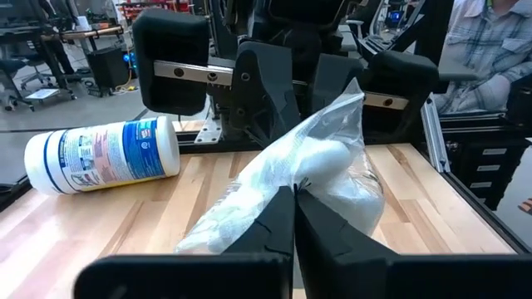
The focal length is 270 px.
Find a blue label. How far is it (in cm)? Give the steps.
Position in the image: (139, 139)
Edges: (138, 122), (146, 177)
Size in pixels = sqrt((146 - 138)^2 + (177 - 122)^2) = 56 px
True size ≈ 9.1 cm
Distance from the camera = focal length * true size / size in pixels = 270 * 9.1 / 56 = 43.9 cm
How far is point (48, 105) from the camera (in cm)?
350.1
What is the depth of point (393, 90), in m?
0.185
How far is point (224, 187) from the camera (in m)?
0.453
